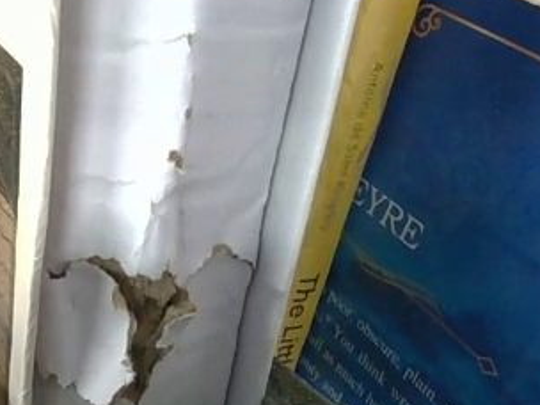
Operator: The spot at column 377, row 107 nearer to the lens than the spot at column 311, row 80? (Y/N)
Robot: N.
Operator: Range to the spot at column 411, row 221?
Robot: Approximately 15.7 cm.
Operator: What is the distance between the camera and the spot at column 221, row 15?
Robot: Approximately 8.3 cm.
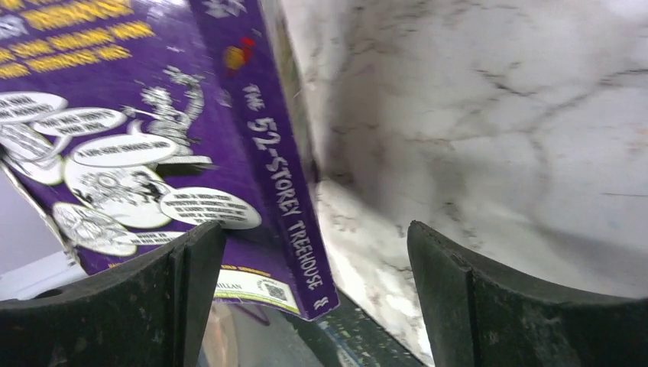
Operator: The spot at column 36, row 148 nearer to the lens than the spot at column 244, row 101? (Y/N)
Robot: N.
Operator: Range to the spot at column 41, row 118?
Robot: Approximately 12.7 cm.
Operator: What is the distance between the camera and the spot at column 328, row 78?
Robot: Approximately 24.6 cm.
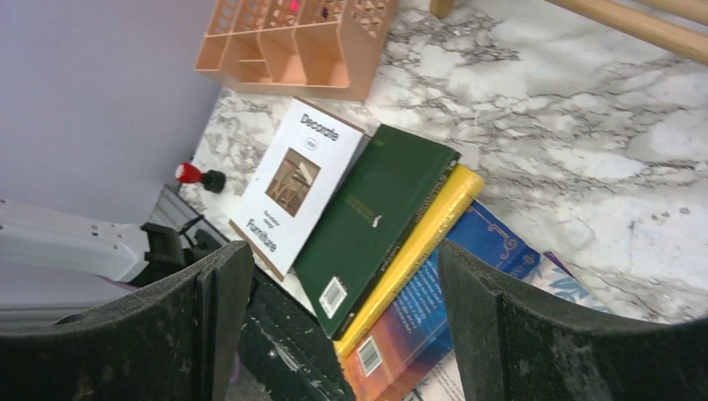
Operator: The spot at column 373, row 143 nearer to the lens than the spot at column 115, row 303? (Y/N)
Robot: N.
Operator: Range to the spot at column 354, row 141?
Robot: Approximately 44.2 cm.
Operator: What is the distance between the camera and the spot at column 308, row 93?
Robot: Approximately 54.4 cm.
